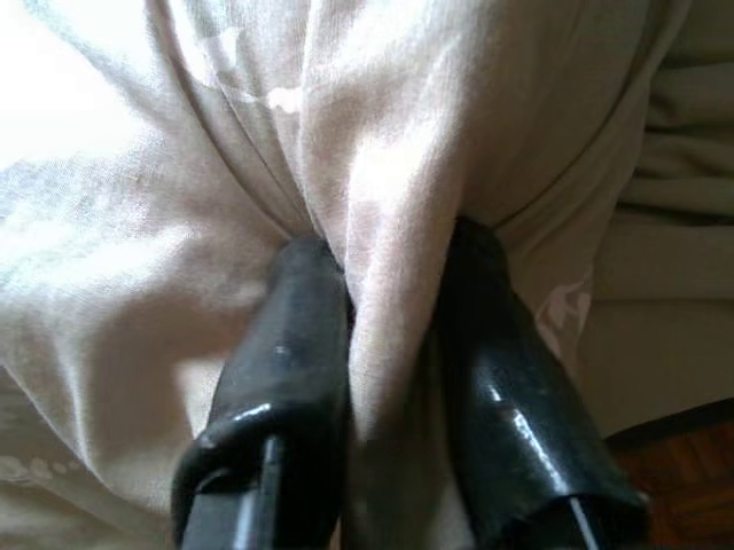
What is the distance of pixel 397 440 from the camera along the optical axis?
61 millimetres

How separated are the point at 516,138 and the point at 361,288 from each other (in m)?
0.034

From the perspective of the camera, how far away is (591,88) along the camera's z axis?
0.093 meters

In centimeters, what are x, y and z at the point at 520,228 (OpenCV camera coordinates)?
(3.3, -0.9, 9.9)

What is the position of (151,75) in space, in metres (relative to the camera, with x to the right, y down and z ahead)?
(-0.041, -0.039, 0.090)

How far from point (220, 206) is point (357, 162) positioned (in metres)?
0.034

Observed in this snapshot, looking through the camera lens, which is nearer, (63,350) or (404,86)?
(404,86)

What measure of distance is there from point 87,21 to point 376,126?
0.240 ft

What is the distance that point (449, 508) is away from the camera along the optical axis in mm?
57

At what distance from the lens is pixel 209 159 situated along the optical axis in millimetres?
88

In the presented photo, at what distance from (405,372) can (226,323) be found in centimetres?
4.2

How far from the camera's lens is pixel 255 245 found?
0.088m

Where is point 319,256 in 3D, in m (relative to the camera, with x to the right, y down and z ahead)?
(-0.008, -0.003, 0.078)

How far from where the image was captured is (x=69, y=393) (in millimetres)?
89

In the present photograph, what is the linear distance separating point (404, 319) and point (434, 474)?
0.021 metres

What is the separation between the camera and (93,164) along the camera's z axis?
8.9 cm

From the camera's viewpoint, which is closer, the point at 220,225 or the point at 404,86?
the point at 404,86

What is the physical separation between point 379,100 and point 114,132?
58 millimetres

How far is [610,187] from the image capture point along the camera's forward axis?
11.0 cm

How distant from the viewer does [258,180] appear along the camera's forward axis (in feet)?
0.291

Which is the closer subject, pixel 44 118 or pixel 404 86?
pixel 404 86
